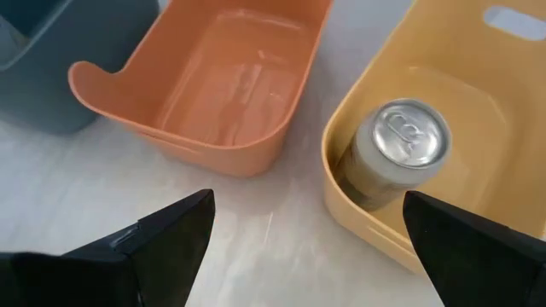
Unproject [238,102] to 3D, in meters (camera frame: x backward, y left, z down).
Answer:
(-0.341, 0.046, -0.066)

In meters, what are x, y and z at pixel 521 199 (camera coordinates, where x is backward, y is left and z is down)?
(-0.259, -0.233, 0.041)

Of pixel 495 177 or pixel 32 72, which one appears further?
pixel 495 177

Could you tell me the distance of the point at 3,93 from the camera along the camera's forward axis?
0.227 metres

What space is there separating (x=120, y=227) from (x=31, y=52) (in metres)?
0.177

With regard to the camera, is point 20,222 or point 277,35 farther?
point 277,35

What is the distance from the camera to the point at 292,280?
0.883 feet

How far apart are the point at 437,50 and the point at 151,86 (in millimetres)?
339

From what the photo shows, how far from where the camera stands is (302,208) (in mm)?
297

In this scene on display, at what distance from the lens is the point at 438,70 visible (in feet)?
1.150

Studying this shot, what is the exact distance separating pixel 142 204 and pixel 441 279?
0.292 meters

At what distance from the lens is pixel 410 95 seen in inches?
13.70

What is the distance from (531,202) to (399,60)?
0.642 ft

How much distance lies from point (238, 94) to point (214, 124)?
0.167ft

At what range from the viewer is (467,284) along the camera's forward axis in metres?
0.073

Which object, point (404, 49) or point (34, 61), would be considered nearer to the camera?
point (34, 61)

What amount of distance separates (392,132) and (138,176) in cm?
26.8

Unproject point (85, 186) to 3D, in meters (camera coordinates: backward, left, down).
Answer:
(-0.307, 0.213, 0.034)

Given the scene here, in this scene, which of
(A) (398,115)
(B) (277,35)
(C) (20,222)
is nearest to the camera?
(A) (398,115)

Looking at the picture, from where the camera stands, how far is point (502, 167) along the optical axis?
0.301 meters

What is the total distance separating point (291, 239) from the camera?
28.4 centimetres

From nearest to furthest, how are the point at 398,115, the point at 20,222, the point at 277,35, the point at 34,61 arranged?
1. the point at 398,115
2. the point at 34,61
3. the point at 20,222
4. the point at 277,35

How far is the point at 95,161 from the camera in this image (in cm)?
31.9
